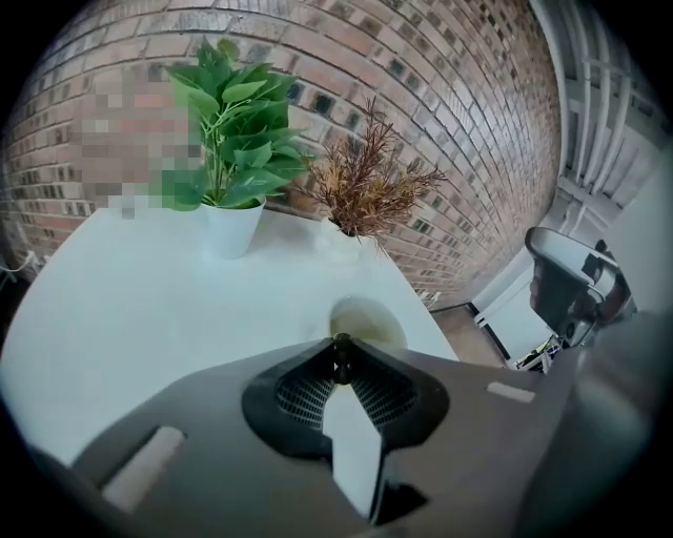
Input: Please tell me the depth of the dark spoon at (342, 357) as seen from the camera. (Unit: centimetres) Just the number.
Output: 10.3
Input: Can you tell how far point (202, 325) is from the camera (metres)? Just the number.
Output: 0.145
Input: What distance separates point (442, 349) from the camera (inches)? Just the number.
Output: 11.4
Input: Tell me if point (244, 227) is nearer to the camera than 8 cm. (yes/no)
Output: No.
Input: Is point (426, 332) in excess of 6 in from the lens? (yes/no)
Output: Yes.
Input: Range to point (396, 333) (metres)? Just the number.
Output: 0.272
